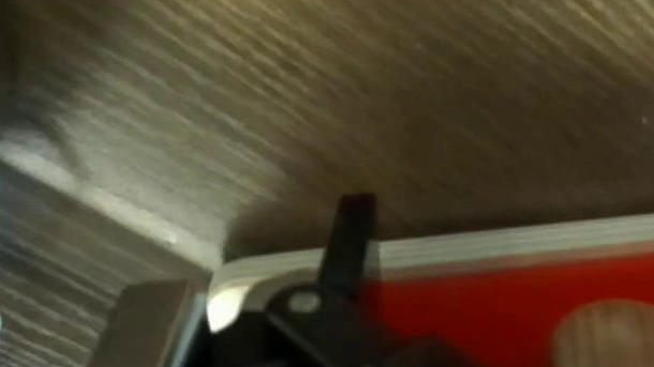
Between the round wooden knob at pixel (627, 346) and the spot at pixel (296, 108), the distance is 0.081 m.
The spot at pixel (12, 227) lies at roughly 0.185 m from the camera.
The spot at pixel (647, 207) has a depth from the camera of 0.171 m.
